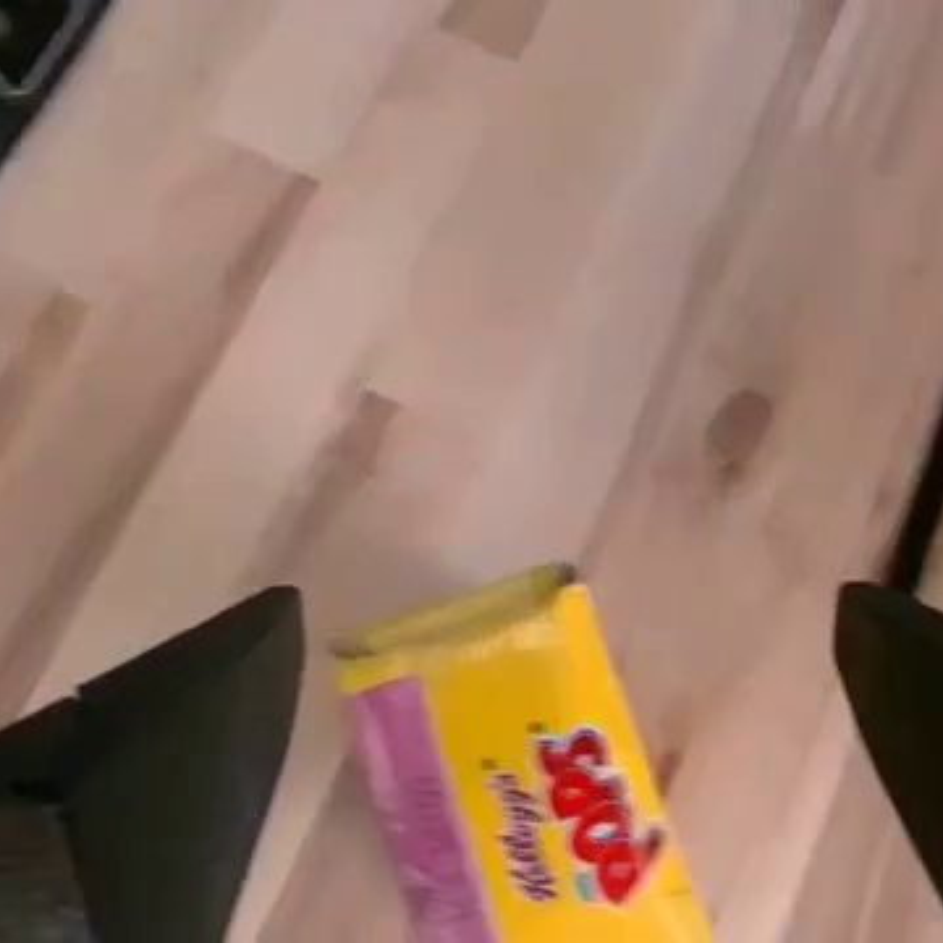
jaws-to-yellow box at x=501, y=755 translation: left 0.4 inches, down 1.0 inches, forward 0.2 inches
